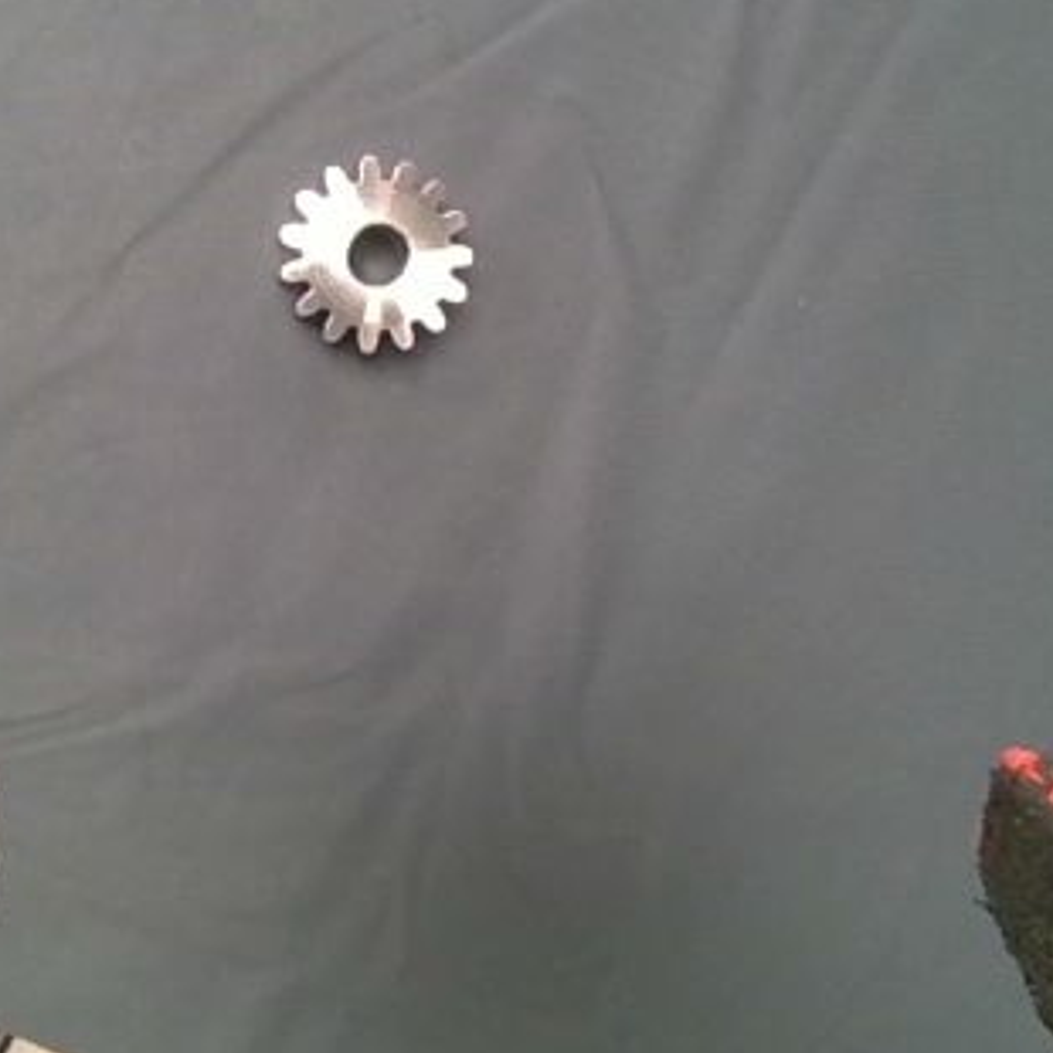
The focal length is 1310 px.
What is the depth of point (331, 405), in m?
0.37
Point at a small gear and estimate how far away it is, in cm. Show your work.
Location: (368, 208)
Opposite edges: (282, 265), (467, 245)
Apparent size = √((467 − 282)² + (265 − 245)²) = 186 px
Real size ≈ 4.9 cm
Distance = focal length × real size / apparent size = 1310 × 4.9 / 186 = 34.5 cm
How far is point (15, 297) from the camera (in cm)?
35.2
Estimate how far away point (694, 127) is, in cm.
37.1
